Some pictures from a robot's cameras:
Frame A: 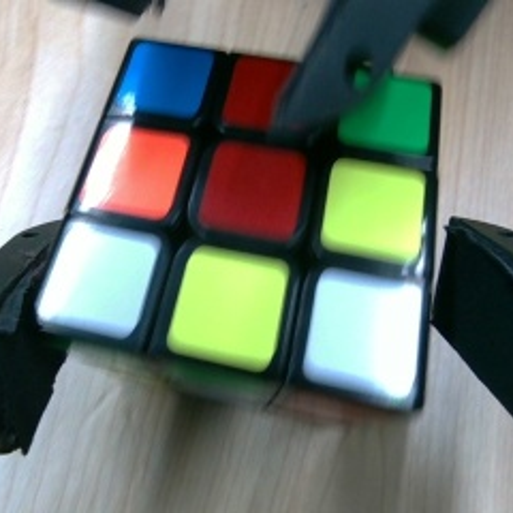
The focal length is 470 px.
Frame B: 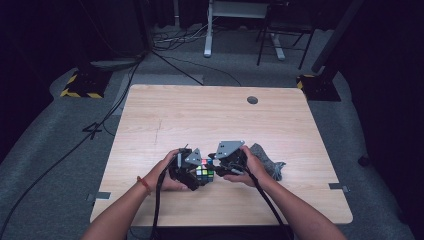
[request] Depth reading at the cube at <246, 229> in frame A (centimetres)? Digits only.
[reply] 6.3
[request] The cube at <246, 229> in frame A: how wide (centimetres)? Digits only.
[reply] 5.0
